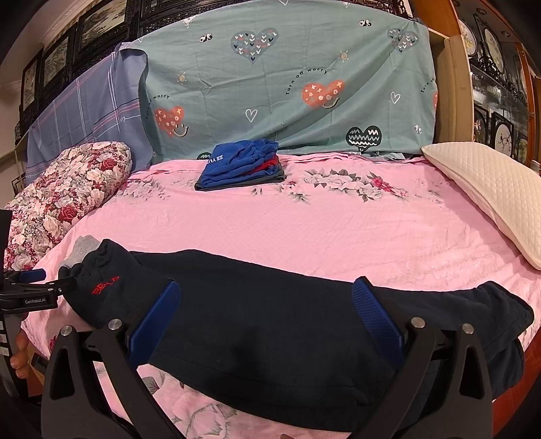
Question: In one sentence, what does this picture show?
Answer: A black gripper with blue pads is held in front of a dark garment laid out on a bed, with folded clothes and pillows further back.

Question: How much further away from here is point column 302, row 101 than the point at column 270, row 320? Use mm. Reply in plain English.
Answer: The depth of point column 302, row 101 exceeds that of the point at column 270, row 320 by 442 mm.

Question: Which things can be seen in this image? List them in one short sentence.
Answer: There is a bed with a pink floral sheet, a spread-out dark garment, a folded pile of blue and red clothes, a floral pillow, a cream pillow, a hanging cloth with hearts, and black gripper parts with blue pads.

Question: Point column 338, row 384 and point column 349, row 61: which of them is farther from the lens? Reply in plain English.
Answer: Between point column 338, row 384 and point column 349, row 61, the one lying at greater depth is point column 349, row 61.

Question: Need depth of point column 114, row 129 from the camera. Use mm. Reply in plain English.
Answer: The photo places point column 114, row 129 at a depth of 702 mm.

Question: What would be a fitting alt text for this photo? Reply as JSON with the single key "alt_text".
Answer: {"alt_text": "Black gripper jaws with blue pads in front of a dark garment spread out on a bed with a pink floral sheet"}

